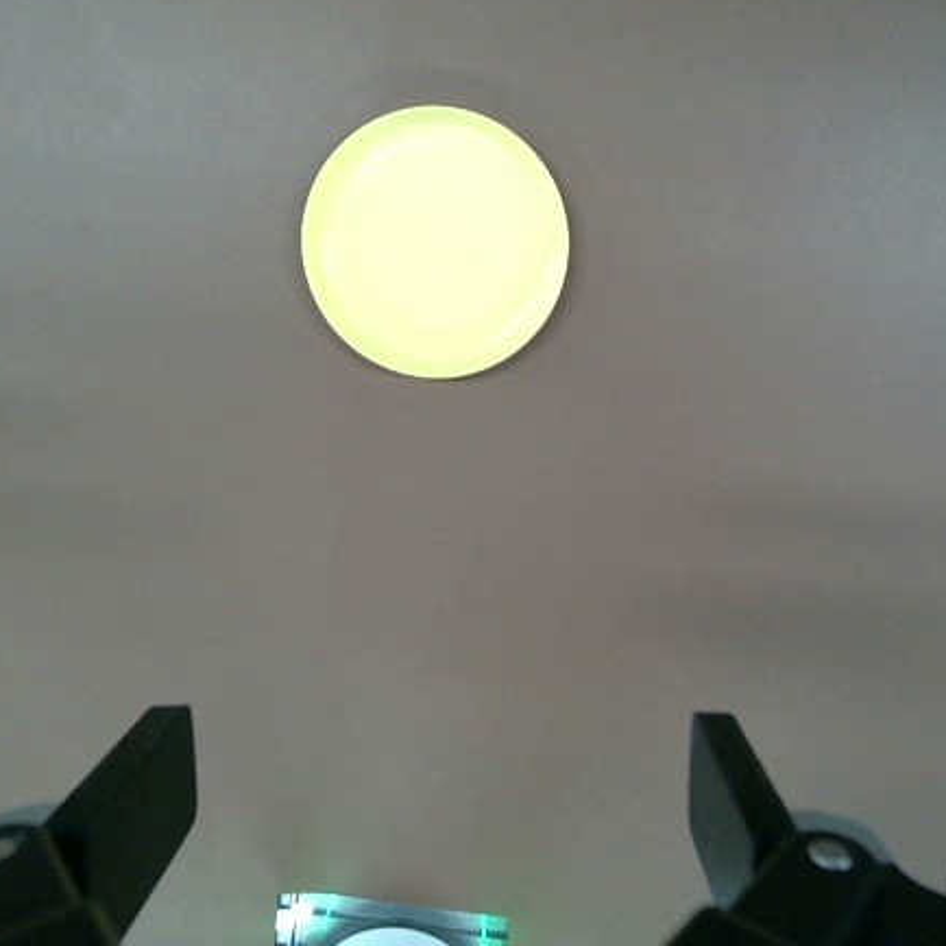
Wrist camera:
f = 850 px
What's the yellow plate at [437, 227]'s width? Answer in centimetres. approximately 18.5 centimetres
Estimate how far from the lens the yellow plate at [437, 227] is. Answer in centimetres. approximately 59.6 centimetres
